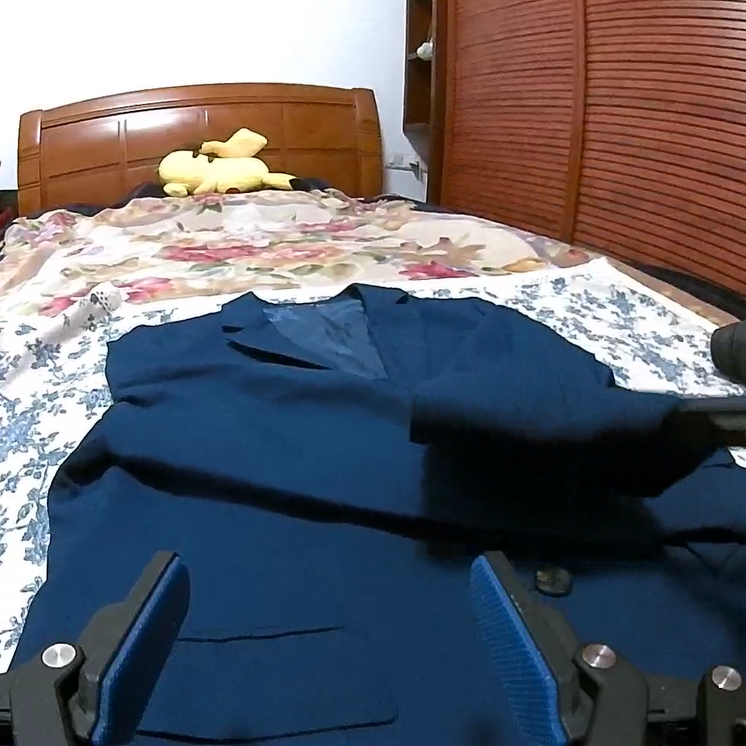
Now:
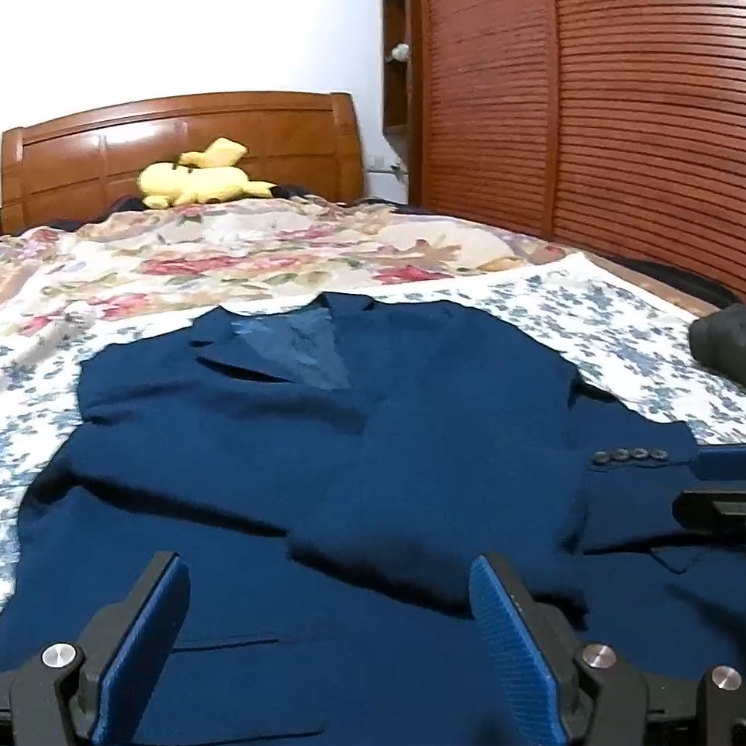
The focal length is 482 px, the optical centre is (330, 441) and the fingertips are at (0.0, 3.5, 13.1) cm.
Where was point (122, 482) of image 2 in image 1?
[162, 464]
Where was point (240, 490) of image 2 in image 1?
[286, 475]
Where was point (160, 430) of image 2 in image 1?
[197, 412]
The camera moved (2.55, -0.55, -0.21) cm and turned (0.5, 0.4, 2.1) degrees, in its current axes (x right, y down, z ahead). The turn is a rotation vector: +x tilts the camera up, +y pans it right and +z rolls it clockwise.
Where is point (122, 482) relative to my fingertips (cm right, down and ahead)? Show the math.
Same point in image 1: (162, 464)
Lens distortion: too large to triangulate
Estimated depth ≈ 26.0 cm
Right of the camera ≈ -12.1 cm
Down from the camera ≈ 2.4 cm
From the fingertips = (right, down, depth) - fingertips = (-12.1, 2.4, 26.0) - (0.0, 3.5, 13.1) = (-12.1, -1.1, 12.9) cm
Between the fingers? no
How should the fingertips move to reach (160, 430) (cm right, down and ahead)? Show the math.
Same point in image 1: (197, 412)
Lens distortion: too large to triangulate
Estimated depth ≈ 30.8 cm
Right of the camera ≈ -11.4 cm
Down from the camera ≈ -0.7 cm
From the fingertips = (right, down, depth) - fingertips = (-11.4, -0.7, 30.8) - (0.0, 3.5, 13.1) = (-11.4, -4.2, 17.7) cm
Between the fingers? no
